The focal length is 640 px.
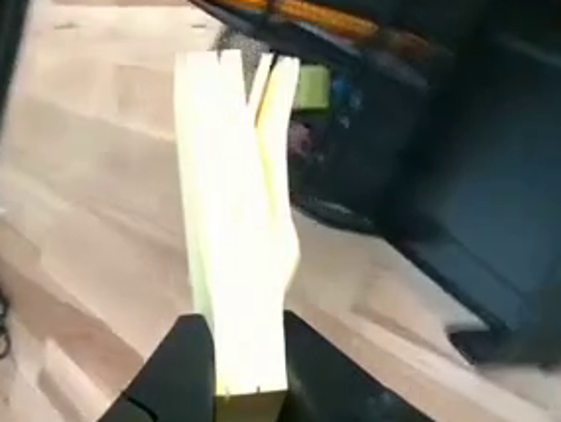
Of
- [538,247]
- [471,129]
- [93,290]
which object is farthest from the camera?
[93,290]

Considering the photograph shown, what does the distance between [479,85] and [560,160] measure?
0.144ft

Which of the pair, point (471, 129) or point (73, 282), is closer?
point (471, 129)

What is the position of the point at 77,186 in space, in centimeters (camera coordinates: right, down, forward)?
(-16.2, -2.0, 49.3)

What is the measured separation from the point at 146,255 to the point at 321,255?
0.148 m

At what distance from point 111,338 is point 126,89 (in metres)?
0.179

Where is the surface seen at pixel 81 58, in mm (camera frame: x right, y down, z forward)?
(-166, -128, 520)

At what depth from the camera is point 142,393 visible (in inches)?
2.83

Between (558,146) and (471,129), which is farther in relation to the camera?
(471,129)

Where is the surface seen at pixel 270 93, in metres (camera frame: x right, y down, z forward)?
(-0.002, -0.021, 0.115)

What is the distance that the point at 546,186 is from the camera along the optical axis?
0.791 feet

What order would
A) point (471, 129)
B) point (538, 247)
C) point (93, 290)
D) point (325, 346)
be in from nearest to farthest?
1. point (325, 346)
2. point (538, 247)
3. point (471, 129)
4. point (93, 290)

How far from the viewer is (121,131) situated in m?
0.458

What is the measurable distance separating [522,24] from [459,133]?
0.144ft

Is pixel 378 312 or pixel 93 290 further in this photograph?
pixel 93 290

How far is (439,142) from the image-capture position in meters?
0.271

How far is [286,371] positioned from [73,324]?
0.416 metres

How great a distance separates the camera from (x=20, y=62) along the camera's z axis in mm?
617

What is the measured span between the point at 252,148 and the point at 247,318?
0.030 meters

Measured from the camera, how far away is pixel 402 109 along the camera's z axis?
269 millimetres

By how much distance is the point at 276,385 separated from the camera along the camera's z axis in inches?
3.40

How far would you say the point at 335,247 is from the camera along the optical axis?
0.999 ft

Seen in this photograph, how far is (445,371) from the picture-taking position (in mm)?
258
